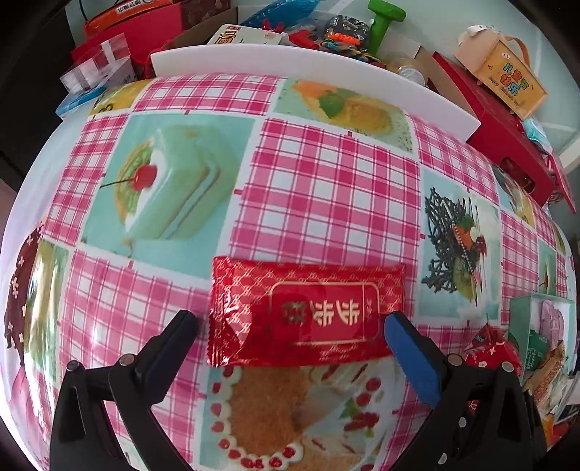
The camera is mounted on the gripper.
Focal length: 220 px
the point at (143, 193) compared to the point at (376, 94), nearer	the point at (143, 193)
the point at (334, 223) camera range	134 mm
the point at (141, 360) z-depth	61 mm
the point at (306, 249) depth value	129 mm
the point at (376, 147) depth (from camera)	147 mm
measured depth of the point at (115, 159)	123 mm
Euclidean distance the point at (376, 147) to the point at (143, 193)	170 mm
